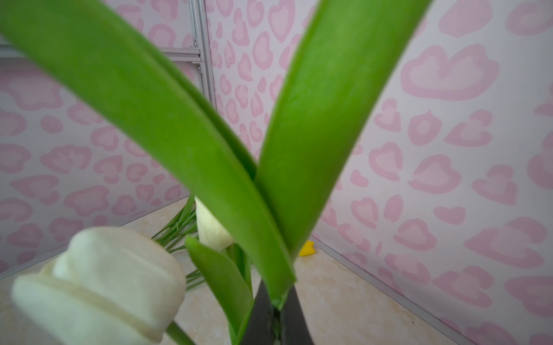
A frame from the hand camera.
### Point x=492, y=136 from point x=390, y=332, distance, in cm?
31.9

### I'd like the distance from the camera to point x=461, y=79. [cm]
25.3

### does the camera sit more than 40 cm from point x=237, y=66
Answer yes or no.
Yes.

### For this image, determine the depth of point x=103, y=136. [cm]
50.5

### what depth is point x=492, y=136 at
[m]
0.248

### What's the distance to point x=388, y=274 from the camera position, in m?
0.406

